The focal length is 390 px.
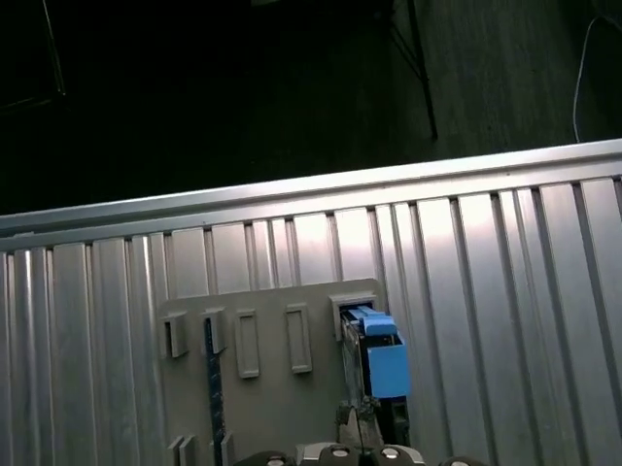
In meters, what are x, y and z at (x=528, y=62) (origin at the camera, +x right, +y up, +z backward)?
(0.706, 0.569, -1.238)

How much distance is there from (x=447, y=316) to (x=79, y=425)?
0.36 m

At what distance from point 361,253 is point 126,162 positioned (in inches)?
42.63

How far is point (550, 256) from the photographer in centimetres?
36.1

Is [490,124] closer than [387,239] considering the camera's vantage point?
No

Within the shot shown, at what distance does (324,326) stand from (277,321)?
0.04 metres

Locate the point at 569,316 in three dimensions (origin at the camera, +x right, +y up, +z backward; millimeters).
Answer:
(241, -74, -356)

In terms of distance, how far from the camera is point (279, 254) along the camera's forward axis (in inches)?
14.38

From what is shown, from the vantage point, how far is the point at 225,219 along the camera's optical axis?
14.50 inches

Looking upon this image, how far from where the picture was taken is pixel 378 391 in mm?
200

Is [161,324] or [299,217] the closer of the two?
[161,324]

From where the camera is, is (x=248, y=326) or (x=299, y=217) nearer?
(x=248, y=326)

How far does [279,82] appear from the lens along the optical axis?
122.1 centimetres

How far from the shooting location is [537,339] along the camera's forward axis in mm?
355

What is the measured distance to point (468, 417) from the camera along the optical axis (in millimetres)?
350

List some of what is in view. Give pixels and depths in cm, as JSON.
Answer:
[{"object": "disk", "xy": [374, 354], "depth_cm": 20.2}, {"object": "holder", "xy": [273, 389], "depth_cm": 34.7}]

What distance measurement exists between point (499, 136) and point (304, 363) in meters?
1.14

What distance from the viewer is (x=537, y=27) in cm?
125.1
